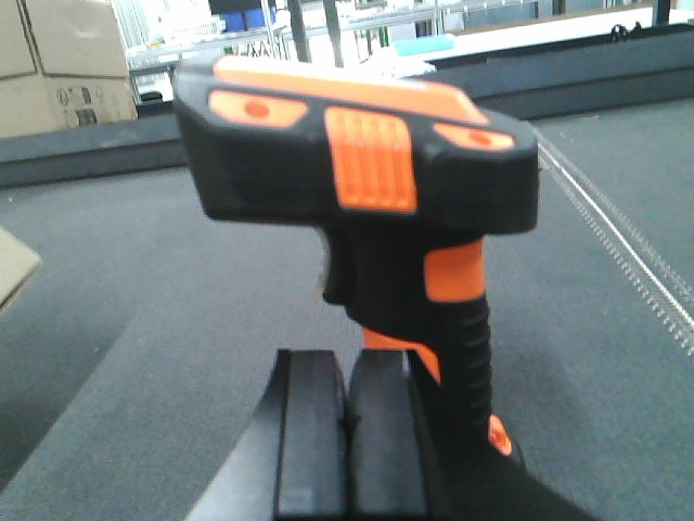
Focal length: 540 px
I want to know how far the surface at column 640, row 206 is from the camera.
~44.3 cm.
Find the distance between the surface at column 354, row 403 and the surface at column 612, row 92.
~75.1 cm.
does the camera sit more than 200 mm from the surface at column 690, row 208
Yes.
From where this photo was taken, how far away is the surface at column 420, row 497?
~7.0 cm.
